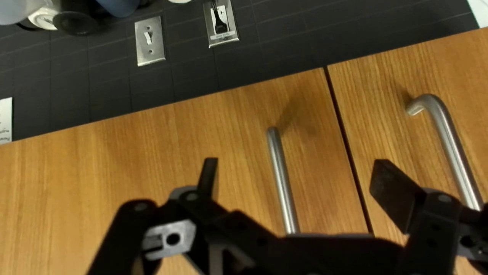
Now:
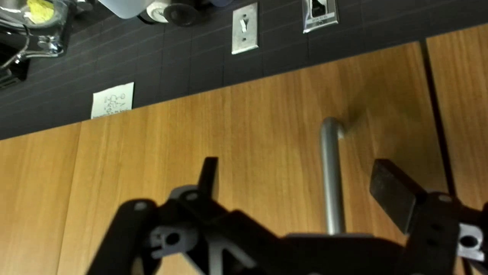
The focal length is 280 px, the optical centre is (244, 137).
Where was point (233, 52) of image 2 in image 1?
[139, 64]
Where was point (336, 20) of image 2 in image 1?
[237, 38]
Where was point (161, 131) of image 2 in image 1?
[97, 152]
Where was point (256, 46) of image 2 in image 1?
[163, 58]
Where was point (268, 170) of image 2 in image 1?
[220, 175]
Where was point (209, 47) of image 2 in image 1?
[110, 58]
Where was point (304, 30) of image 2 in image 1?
[209, 45]
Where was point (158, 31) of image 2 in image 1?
[42, 38]
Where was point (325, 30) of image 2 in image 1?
[228, 46]
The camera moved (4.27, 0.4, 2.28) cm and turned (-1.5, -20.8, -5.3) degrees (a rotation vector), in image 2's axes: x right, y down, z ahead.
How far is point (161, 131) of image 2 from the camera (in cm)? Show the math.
Match in image 1: (97, 152)
Lens distortion: small
Corrected for the turn = (97, 152) rotated by (1.5, 20.8, 5.3) degrees = (210, 136)
Parallax in x = 210 - 161 = 49 px
Pixels from centre = 210 - 244 = -34 px
Depth = (focal length × move right - pixels from centre × move ahead) / parallax = (280 × 4.27 - (-34) × 2.28) / 49 = (1195.6 - (-77.52)) / 49 = 1273.12 / 49 = 26.0 cm
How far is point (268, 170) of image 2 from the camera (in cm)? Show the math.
Match in image 1: (220, 175)
Lens distortion: small
Corrected for the turn = (220, 175) rotated by (1.5, 20.8, 5.3) degrees = (320, 171)
Parallax in x = 320 - 268 = 52 px
Pixels from centre = 320 - 244 = 76 px
Depth = (focal length × move right - pixels from centre × move ahead) / parallax = (280 × 4.27 - 76 × 2.28) / 52 = (1195.6 - 173.28) / 52 = 1022.32 / 52 = 19.7 cm
